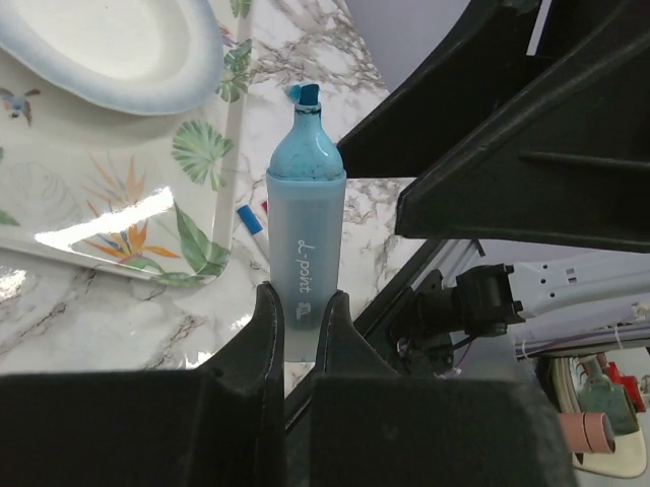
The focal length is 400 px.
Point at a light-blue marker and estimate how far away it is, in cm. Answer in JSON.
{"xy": [304, 233], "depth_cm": 11.9}
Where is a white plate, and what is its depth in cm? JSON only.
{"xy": [112, 51], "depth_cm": 32.8}
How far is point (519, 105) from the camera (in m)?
0.10
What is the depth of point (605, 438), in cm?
65.8
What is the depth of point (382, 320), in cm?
52.3
